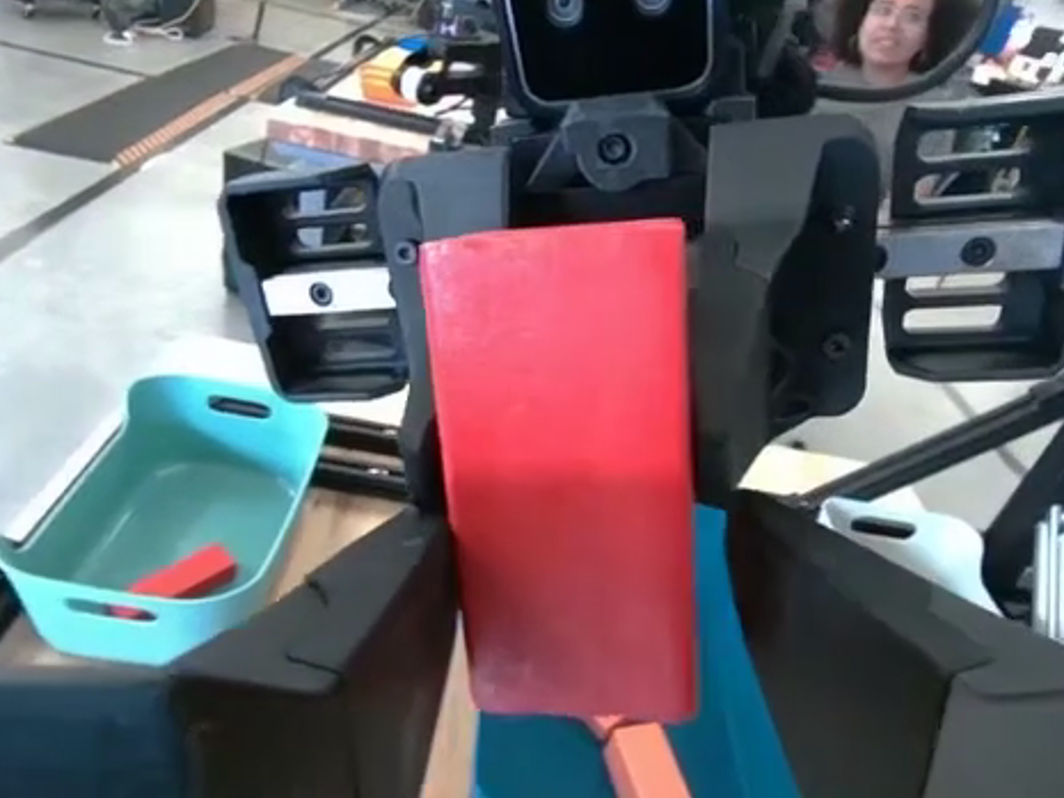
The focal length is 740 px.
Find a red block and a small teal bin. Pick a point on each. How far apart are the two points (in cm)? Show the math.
Red block: at (552, 300), depth ~ 8.3 cm
Small teal bin: at (197, 479), depth ~ 55.8 cm
Difference in the image plane ~ 27.0 cm
Depth difference = 55.8 - 8.3 = 47.5 cm
Total distance = sqrt(difference in the image plane**2 + depth difference**2) = sqrt(27.0**2 + 47.5**2) = 54.6 cm
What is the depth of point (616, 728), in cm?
44.0
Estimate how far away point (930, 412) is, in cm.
254.6
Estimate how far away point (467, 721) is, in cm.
44.5
